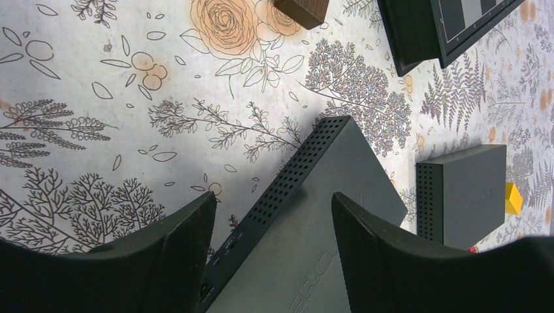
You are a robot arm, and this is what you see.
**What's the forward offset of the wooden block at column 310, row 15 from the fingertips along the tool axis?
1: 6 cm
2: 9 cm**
2: 9 cm

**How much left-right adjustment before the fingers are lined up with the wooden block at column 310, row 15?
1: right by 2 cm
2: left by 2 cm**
1: right by 2 cm

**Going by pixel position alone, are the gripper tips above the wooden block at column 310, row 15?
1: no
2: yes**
1: no

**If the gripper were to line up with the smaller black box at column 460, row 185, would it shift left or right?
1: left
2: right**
2: right

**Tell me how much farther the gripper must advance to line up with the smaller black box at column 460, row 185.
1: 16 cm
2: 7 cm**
2: 7 cm

